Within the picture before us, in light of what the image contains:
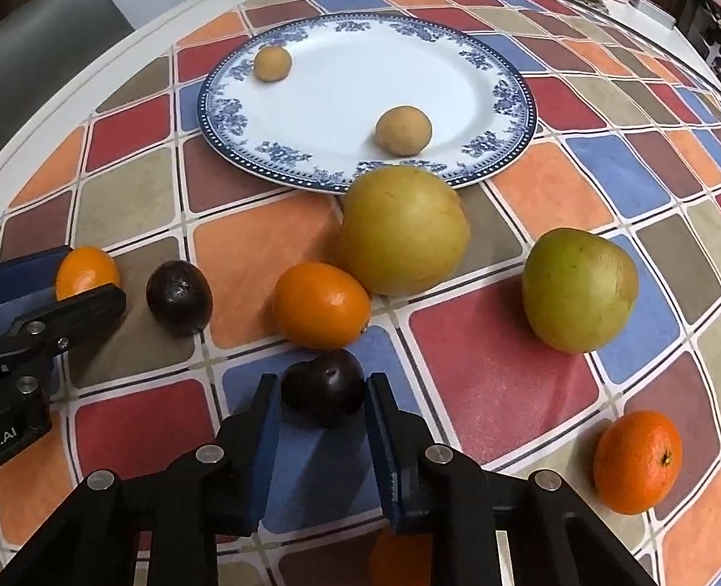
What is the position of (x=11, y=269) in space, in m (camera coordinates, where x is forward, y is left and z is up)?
(0.105, 0.148, 0.009)

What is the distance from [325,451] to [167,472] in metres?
0.069

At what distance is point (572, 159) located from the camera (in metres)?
0.195

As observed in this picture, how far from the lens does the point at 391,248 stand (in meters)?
0.121

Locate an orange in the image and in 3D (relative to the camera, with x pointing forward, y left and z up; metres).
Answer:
(84, 271), at (0.127, 0.117, 0.009)

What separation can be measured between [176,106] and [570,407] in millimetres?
296

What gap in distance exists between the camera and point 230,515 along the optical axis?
0.061 meters

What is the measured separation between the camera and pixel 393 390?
135 millimetres

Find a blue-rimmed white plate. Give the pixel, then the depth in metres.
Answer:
[509, 71], 0.215 metres

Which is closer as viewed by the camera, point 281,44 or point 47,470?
point 47,470

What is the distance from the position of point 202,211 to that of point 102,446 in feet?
0.404

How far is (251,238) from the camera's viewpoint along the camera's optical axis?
6.45 inches

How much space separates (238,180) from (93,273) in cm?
8.9

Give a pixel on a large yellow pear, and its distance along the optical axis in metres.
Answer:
[403, 230], 0.119 metres

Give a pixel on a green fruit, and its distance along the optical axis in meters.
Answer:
(580,289), 0.111 meters

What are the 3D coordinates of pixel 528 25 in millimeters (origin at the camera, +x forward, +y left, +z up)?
(298, -195, 290)

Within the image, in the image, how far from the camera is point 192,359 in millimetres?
138

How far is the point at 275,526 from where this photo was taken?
0.363ft

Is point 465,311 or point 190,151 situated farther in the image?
point 190,151

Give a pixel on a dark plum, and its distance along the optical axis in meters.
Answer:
(325,393), 0.114 meters

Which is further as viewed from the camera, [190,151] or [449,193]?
[190,151]

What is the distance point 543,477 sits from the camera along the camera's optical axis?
0.069m
